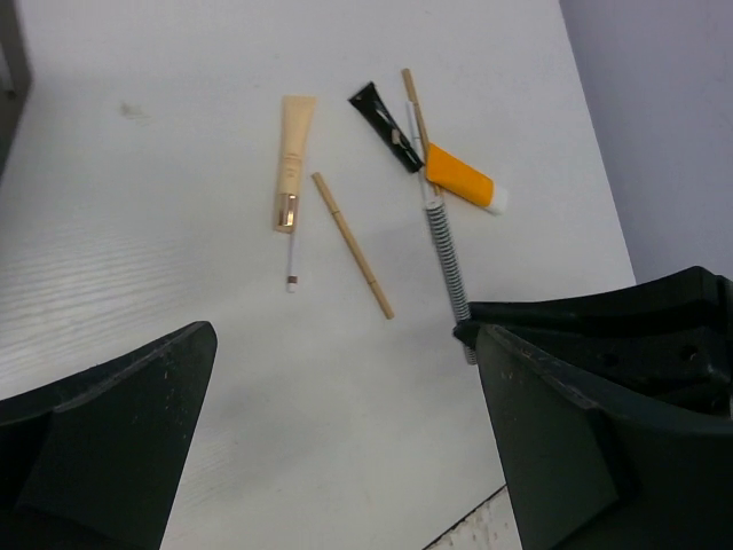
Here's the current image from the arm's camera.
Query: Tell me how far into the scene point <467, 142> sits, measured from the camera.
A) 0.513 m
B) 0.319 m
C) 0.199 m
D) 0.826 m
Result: A) 0.513 m
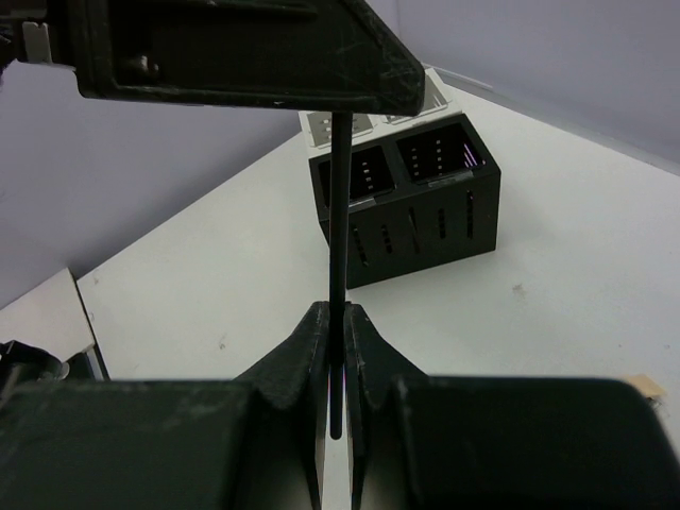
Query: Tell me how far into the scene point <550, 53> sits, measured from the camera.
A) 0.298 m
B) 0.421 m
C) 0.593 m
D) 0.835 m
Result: C) 0.593 m
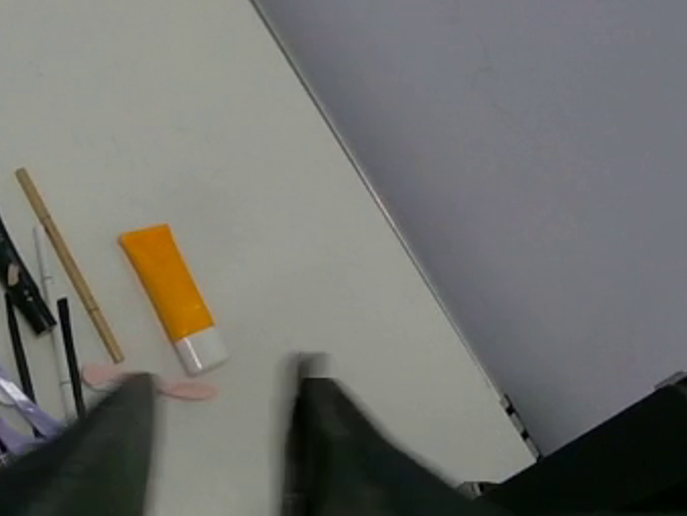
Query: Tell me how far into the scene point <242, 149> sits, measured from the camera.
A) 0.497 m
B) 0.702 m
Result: B) 0.702 m
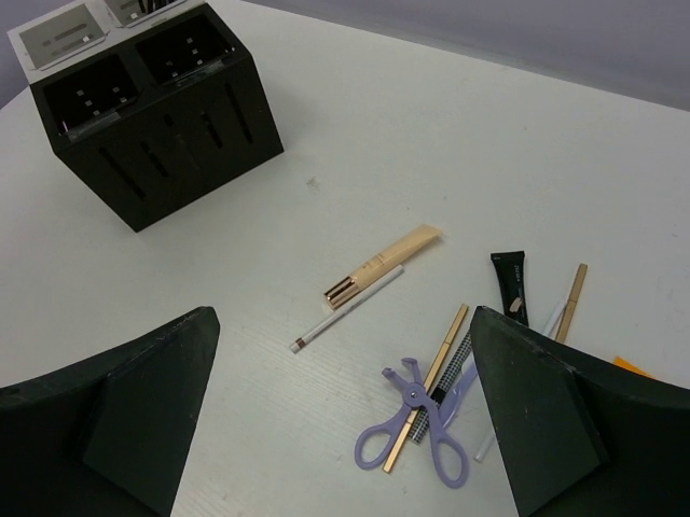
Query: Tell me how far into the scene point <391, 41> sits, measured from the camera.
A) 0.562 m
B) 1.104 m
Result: A) 0.562 m
